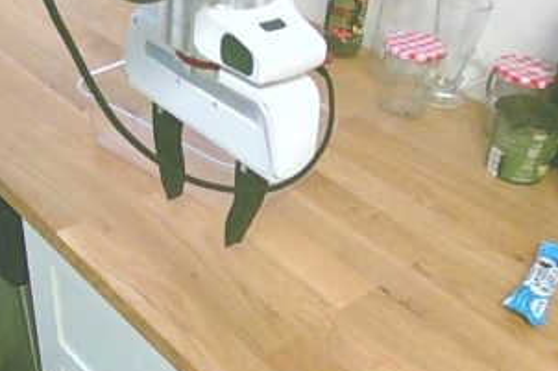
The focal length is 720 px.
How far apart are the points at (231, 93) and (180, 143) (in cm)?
11.7
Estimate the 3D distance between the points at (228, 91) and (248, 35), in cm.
6.1
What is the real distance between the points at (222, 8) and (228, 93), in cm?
6.9
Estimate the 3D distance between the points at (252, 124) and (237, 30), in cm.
7.1
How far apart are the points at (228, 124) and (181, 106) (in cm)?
5.7
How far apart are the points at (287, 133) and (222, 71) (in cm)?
6.6
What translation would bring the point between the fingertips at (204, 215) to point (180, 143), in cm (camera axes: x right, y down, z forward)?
-2.0, -6.4, -1.2
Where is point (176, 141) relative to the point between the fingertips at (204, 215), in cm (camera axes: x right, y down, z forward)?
-2.3, -6.5, -1.6
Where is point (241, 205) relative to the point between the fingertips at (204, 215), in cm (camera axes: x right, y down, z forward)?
3.6, -0.6, -6.5
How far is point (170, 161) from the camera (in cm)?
64.8
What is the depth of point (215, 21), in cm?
49.4
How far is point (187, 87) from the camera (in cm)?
57.5
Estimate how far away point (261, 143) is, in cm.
53.2
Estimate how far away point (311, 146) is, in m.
0.539
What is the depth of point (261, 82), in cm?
49.0
